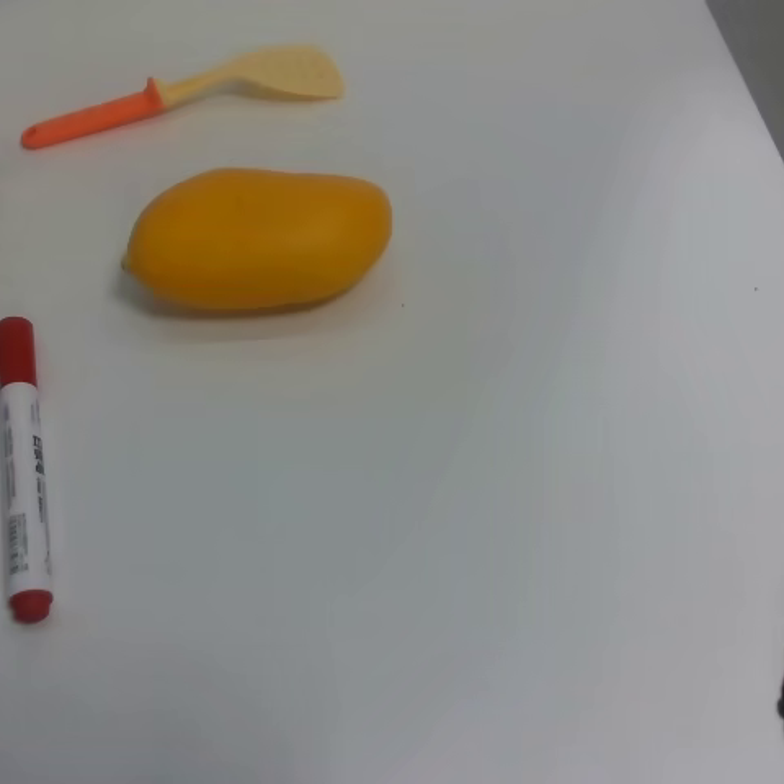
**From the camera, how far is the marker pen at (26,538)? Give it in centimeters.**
40.6 cm.

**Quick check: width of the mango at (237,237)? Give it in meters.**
0.064 m.

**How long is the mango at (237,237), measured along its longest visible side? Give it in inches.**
4.6 in.

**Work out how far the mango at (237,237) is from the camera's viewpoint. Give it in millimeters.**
439 mm.

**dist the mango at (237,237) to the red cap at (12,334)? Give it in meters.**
0.112 m.

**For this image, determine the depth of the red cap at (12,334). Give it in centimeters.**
45.1 cm.

